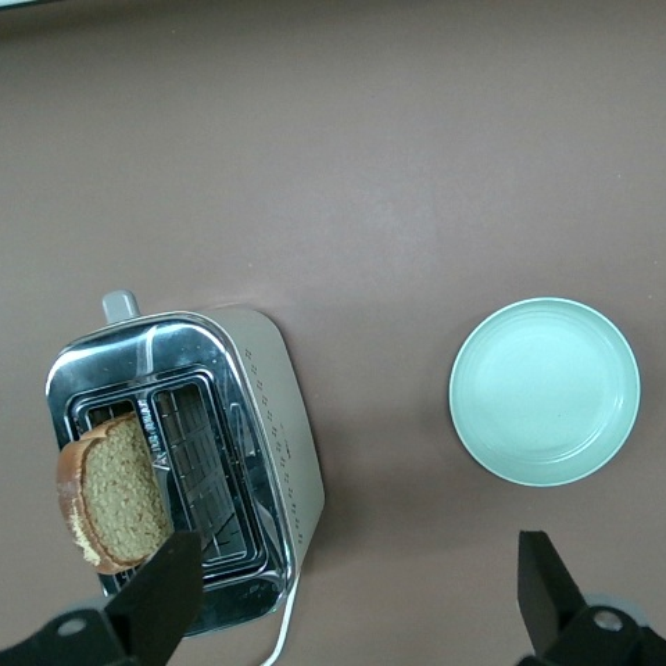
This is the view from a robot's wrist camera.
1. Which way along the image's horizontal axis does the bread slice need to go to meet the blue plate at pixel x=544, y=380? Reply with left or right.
Right.
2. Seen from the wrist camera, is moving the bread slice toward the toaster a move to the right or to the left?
Right.
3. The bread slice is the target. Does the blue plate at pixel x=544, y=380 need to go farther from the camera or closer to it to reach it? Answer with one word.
Closer.
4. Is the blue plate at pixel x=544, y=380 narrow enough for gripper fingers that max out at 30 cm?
Yes.
